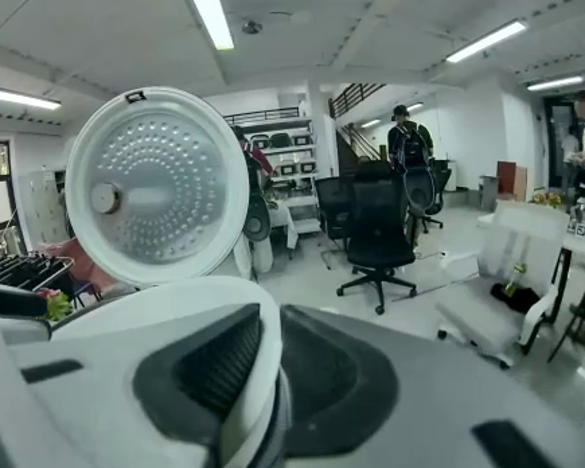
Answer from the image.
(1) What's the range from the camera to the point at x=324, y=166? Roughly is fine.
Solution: 3.2 meters
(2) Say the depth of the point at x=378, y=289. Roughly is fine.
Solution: 1.6 meters
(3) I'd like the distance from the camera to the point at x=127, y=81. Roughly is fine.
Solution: 1.9 meters
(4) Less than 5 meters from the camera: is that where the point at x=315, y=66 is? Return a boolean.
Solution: True
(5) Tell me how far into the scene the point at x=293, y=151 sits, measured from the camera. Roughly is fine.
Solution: 2.9 meters
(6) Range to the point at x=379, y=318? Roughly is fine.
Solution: 1.5 meters
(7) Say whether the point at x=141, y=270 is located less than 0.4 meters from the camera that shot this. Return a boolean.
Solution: True
